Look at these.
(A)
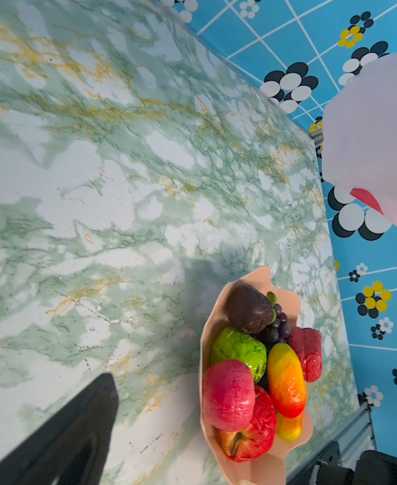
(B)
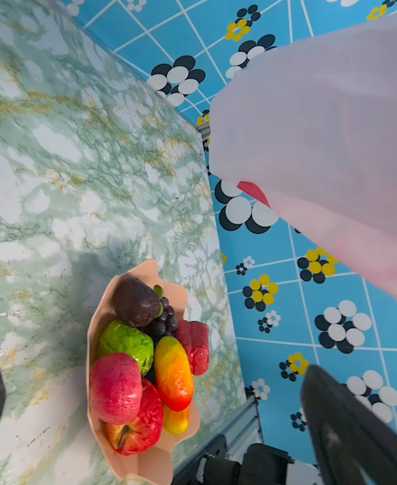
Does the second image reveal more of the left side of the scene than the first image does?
no
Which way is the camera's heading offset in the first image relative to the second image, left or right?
left
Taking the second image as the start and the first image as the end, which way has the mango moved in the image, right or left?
right
